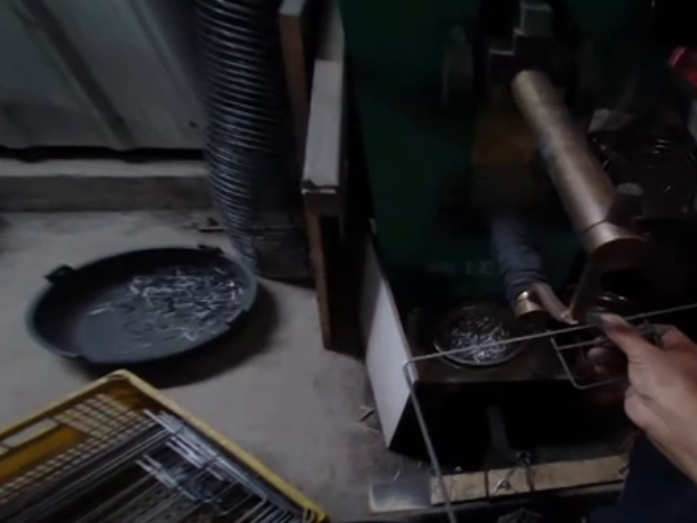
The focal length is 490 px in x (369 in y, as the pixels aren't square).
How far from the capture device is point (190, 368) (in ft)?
4.758

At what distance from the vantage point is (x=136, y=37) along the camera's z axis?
4.021 ft

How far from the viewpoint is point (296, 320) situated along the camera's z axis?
1.264 m

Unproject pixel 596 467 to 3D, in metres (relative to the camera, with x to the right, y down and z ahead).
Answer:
(0.409, 0.477, 0.728)

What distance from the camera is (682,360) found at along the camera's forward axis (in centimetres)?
29.3

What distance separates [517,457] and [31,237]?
4.505ft

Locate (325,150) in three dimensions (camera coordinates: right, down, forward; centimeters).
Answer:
(-1.1, -11.6, 44.3)

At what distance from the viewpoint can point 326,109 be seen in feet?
1.586

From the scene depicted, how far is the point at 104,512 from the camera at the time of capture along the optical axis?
97.0 centimetres

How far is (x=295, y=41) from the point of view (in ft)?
1.806

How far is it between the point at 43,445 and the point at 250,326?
17.80 inches

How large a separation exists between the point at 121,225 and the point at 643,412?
1.506 m

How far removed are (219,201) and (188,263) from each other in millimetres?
307

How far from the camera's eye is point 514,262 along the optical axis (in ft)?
1.800

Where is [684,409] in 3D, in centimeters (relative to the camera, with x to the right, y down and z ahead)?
(21.6, 13.1, 26.4)

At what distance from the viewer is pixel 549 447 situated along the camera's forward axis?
35.98 inches

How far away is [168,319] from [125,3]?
2.638ft
